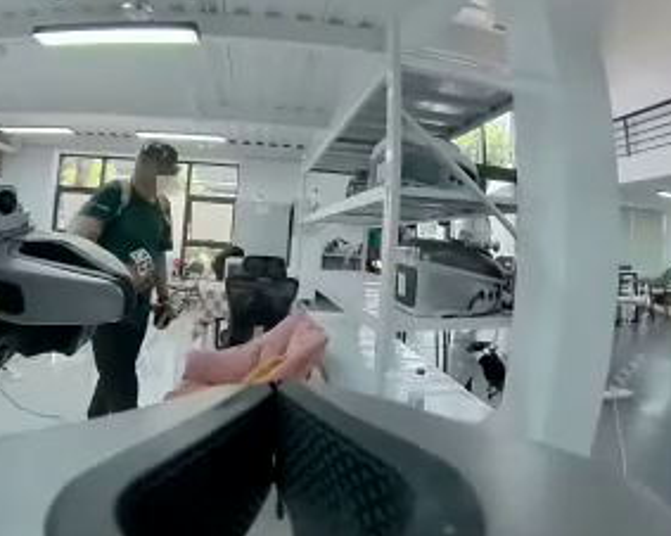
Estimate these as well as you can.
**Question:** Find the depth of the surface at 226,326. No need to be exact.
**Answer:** 2.90 m.

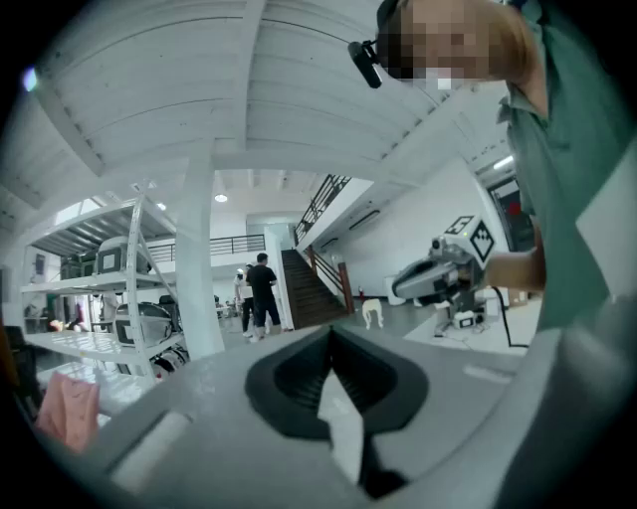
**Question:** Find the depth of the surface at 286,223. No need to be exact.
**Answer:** 7.85 m.

